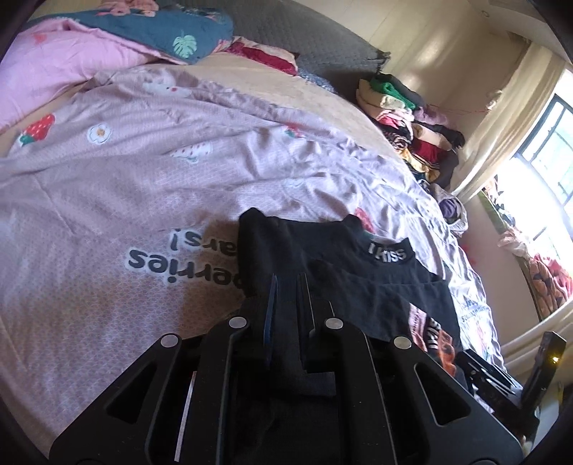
Along the viewing direction, how far away is the shirt located at (322,258), in centimeters? Digits only. 24.0
How far back from the lens is the spot at pixel (260,58), in centimeters? Digits only. 111.8
What's the spatial distance between the spot at pixel (340,328) and the shirt located at (322,258), in centimeters? Digits only. 17.0
Along the viewing direction, how far away is the spot at pixel (206,93), in centimeters? Digits only. 35.1
Next, the distance between the spot at pixel (287,216) and the spot at pixel (260,58). Give it in centimeters. Digits only. 139.5
Which is closer to where the photo was taken from, the spot at pixel (123,181) or the spot at pixel (314,410)? spot at pixel (314,410)
If you measured straight from the spot at pixel (314,410) to the spot at pixel (123,181) with a ruler, what would you get, in centimeters? Digits only. 26.2
